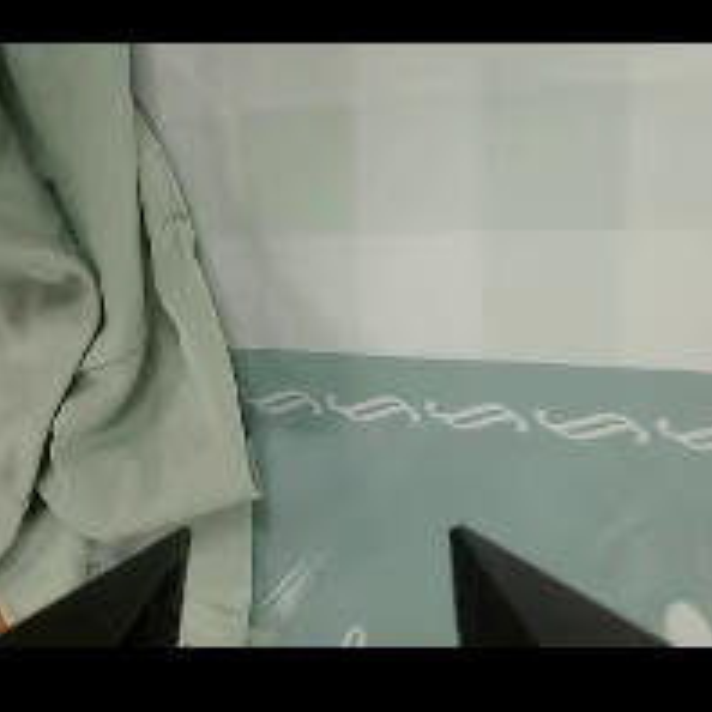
**Question:** How much distance separates the camera from the spot at pixel (x=541, y=278)? (in m)
**Answer:** 0.255

**Question:** Relative to the camera, is the spot at pixel (x=649, y=339) farther off than the spot at pixel (x=275, y=501)?
**Answer:** No.

**Question:** Roughly how far is the spot at pixel (x=422, y=587) from the spot at pixel (x=12, y=364) in the actual scene? (in m)
**Answer:** 0.180

